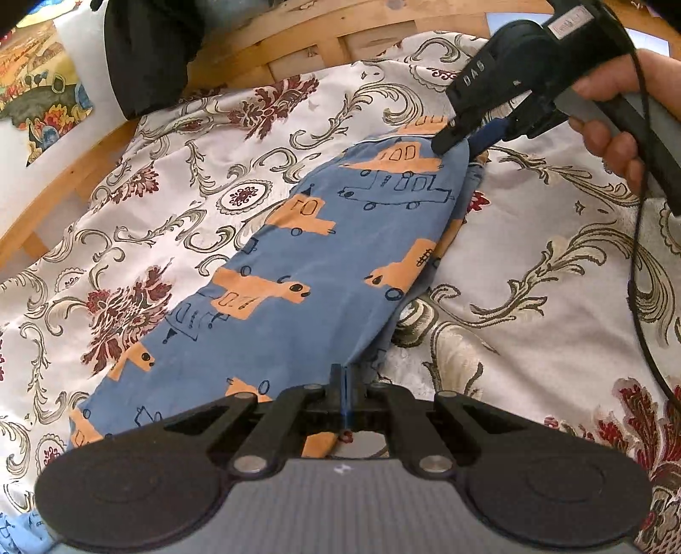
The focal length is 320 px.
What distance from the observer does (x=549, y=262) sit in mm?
172

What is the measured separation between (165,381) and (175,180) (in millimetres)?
356

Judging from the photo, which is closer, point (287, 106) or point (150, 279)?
point (150, 279)

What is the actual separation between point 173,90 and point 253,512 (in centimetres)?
64.6

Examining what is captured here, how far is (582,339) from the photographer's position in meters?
0.13

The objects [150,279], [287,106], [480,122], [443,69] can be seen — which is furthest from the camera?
[287,106]

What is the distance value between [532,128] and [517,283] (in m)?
0.14

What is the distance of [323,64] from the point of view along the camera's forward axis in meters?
0.48

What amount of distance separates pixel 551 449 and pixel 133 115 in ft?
2.78

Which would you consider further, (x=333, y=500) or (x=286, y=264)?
(x=286, y=264)

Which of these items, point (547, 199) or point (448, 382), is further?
point (547, 199)

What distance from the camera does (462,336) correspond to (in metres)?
0.15

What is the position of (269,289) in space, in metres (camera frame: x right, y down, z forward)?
(-0.053, -0.004, 0.220)

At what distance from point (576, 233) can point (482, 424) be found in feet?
0.57

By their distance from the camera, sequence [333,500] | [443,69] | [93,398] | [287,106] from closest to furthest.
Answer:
1. [333,500]
2. [93,398]
3. [443,69]
4. [287,106]

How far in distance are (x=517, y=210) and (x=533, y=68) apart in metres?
0.11

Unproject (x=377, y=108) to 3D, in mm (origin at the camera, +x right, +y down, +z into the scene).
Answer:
(40, -217, 318)

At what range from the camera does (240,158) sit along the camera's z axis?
420 millimetres

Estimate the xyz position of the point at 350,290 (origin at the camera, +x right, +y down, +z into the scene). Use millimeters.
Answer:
(5, -4, 197)

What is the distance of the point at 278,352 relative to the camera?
18.5 cm

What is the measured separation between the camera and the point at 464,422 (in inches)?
2.90

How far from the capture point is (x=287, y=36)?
45.3cm

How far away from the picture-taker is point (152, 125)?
498 millimetres
